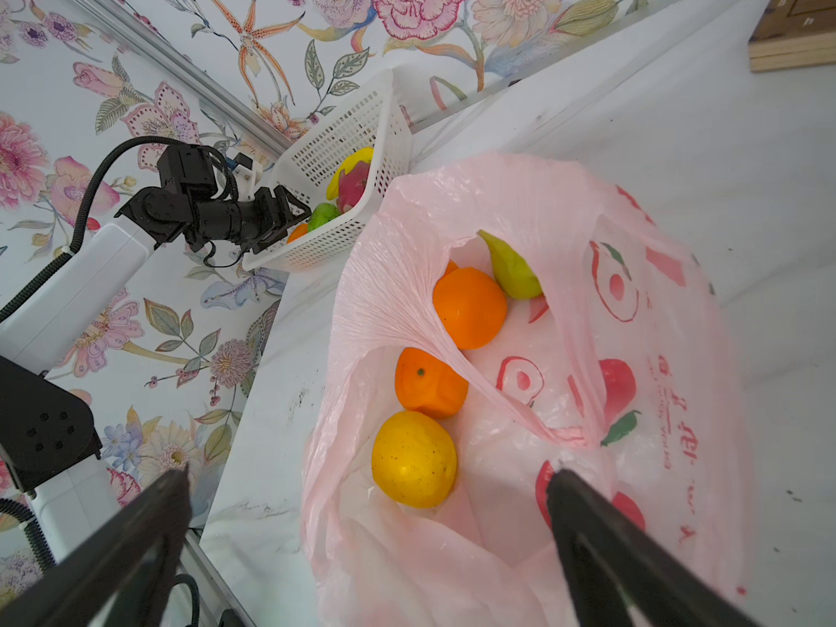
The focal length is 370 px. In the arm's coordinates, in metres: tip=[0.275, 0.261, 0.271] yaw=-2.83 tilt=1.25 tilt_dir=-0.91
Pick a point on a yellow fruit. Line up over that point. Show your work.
Yellow fruit: pixel (416, 456)
Going straight down, the gripper lands at: (647, 550)
Error right in the picture ~ -0.141 m
Error up in the picture ~ 0.067 m
Picture right, in the arm's axes = (cos(yaw), sin(yaw)) = (cos(-2.83), sin(-2.83)) = (-0.952, -0.307)
Picture up, in the arm's axes = (-sin(yaw), cos(yaw)) = (0.307, -0.952)
Move = error right * picture right + error up * picture up = -0.141 * (-0.952, -0.307) + 0.067 * (0.307, -0.952) = (0.155, -0.020) m
Target = tip + move = (0.275, 0.261) + (0.155, -0.020) = (0.430, 0.241) m
Distance to move = sqrt(0.155**2 + (-0.020)**2) = 0.156 m
Lined up to begin with (within 0.02 m)? 0.156 >= 0.02, so no
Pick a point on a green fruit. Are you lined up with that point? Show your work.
Green fruit: pixel (514, 274)
Going straight down, the gripper lands at: (647, 550)
Error right in the picture ~ -0.018 m
Error up in the picture ~ 0.196 m
Picture right, in the arm's axes = (cos(yaw), sin(yaw)) = (cos(-2.83), sin(-2.83)) = (-0.952, -0.307)
Picture up, in the arm's axes = (-sin(yaw), cos(yaw)) = (0.307, -0.952)
Move = error right * picture right + error up * picture up = -0.018 * (-0.952, -0.307) + 0.196 * (0.307, -0.952) = (0.077, -0.181) m
Target = tip + move = (0.275, 0.261) + (0.077, -0.181) = (0.352, 0.080) m
Distance to move = sqrt(0.077**2 + (-0.181)**2) = 0.197 m
Lined up (within 0.02 m)? 0.197 >= 0.02, so no
